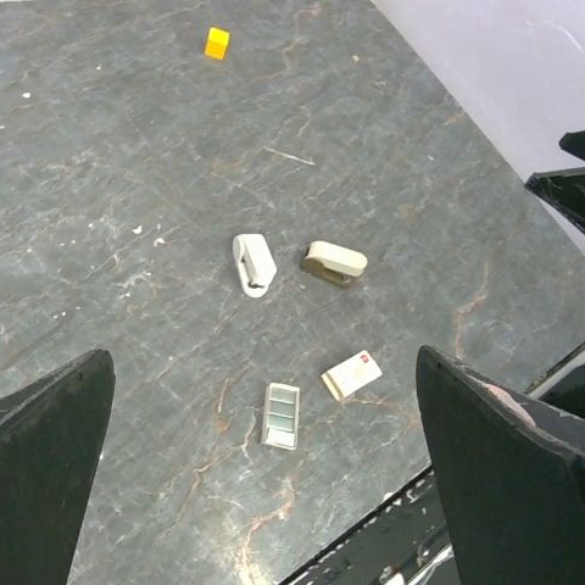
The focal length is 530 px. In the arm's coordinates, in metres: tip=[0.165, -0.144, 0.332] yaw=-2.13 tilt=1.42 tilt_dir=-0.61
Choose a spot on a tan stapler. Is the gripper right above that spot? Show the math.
Tan stapler: at (330, 262)
Spot straight below the gripper: (135, 516)
Offset right in the picture ≈ 0.171 m
Offset up in the picture ≈ 0.255 m
Picture right, in the arm's axes = (cos(yaw), sin(yaw)) = (cos(-2.13), sin(-2.13)) = (-0.531, -0.848)
Picture up, in the arm's axes = (-sin(yaw), cos(yaw)) = (0.848, -0.531)
Move = offset right × picture right + offset up × picture up = 0.171 × (-0.531, -0.848) + 0.255 × (0.848, -0.531) = (0.125, -0.280) m
Target = tip + move = (0.165, -0.144) + (0.125, -0.280) = (0.290, -0.424) m
Distance to move = √(0.125² + (-0.280)²) = 0.307 m
Lined up (within 0.02 m)? 0.307 ≥ 0.02, so no
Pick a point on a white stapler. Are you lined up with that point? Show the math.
White stapler: at (251, 255)
Spot straight below the gripper: (135, 516)
Offset right in the picture ≈ 0.081 m
Offset up in the picture ≈ 0.242 m
Picture right, in the arm's axes = (cos(yaw), sin(yaw)) = (cos(-2.13), sin(-2.13)) = (-0.531, -0.848)
Picture up, in the arm's axes = (-sin(yaw), cos(yaw)) = (0.848, -0.531)
Move = offset right × picture right + offset up × picture up = 0.081 × (-0.531, -0.848) + 0.242 × (0.848, -0.531) = (0.162, -0.197) m
Target = tip + move = (0.165, -0.144) + (0.162, -0.197) = (0.327, -0.341) m
Distance to move = √(0.162² + (-0.197)²) = 0.255 m
Lined up (within 0.02 m)? 0.255 ≥ 0.02, so no
